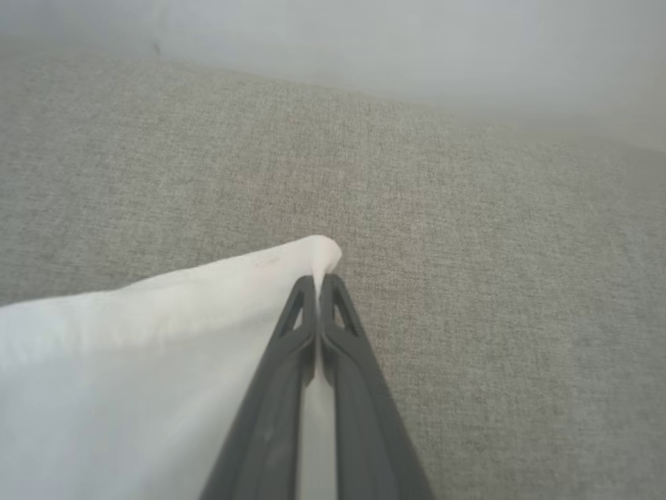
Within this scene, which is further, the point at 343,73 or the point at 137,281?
the point at 343,73

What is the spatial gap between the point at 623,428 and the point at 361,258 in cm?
9.2

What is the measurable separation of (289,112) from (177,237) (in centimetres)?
7.0

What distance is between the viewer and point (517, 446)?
87 mm

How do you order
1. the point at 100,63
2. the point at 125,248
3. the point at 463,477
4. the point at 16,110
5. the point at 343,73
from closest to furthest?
1. the point at 463,477
2. the point at 125,248
3. the point at 16,110
4. the point at 100,63
5. the point at 343,73

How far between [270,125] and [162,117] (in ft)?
0.14

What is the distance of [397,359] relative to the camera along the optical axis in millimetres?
95

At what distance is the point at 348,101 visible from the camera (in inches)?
5.90

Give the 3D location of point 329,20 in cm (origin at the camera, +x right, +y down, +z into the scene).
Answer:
(-0.3, -17.8, 27.3)

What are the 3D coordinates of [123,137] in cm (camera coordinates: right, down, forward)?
(-7.7, -4.1, 12.6)

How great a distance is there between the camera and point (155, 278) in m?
0.10

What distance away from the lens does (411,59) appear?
29.2 cm

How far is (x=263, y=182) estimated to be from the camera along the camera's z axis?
0.12m

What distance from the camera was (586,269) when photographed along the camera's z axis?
0.389 feet

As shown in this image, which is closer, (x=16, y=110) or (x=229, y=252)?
(x=229, y=252)

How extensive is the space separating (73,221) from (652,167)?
235 millimetres

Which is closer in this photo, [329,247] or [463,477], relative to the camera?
[463,477]

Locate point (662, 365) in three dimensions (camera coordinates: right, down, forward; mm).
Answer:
(108, 37, 104)

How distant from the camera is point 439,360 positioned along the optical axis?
97 millimetres

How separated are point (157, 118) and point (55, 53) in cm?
7.0

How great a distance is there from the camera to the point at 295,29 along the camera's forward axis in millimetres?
281

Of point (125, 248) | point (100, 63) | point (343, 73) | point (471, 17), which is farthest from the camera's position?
point (343, 73)

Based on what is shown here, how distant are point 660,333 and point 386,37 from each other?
269mm
